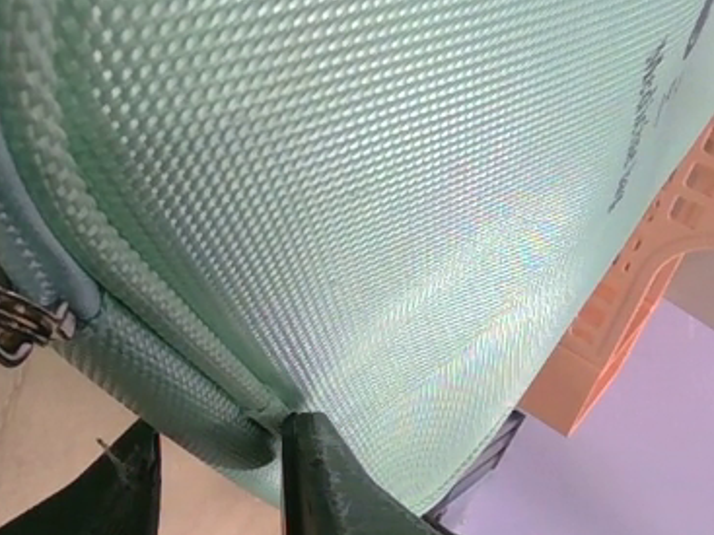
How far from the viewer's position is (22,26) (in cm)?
7.1

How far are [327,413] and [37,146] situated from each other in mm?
84

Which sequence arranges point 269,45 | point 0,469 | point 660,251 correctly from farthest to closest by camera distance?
point 660,251 → point 0,469 → point 269,45

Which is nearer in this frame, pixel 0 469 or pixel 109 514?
pixel 109 514

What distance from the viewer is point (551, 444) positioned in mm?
939

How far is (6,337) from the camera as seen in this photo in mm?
91

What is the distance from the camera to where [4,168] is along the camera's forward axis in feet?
0.261

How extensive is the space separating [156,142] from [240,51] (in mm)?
13

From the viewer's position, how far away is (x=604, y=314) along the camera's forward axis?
500mm

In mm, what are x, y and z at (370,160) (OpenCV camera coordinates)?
(2, -15, 119)

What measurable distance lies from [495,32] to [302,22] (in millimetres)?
44

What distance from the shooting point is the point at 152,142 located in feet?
0.284

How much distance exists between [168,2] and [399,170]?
5.4cm

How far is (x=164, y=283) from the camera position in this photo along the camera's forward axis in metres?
0.104

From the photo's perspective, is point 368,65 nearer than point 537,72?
Yes

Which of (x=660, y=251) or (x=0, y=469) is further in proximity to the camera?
(x=660, y=251)

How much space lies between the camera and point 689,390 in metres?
0.866

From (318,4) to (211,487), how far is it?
0.293 metres

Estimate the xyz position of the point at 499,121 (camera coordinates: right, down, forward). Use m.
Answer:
(0.024, -0.025, 0.145)

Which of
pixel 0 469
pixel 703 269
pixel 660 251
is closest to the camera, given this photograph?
pixel 0 469

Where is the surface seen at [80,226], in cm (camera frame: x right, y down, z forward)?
(-3.0, -0.4, 8.8)

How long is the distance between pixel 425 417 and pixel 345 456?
75 millimetres

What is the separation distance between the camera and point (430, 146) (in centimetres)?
13.1
